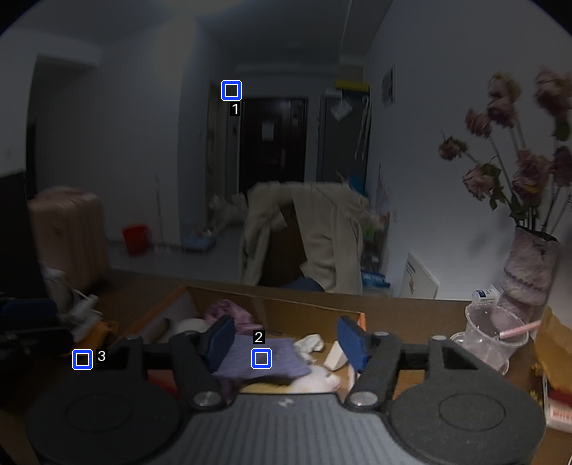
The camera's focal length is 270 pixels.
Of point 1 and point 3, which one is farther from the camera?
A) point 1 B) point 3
A
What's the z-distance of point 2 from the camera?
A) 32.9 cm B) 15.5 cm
A
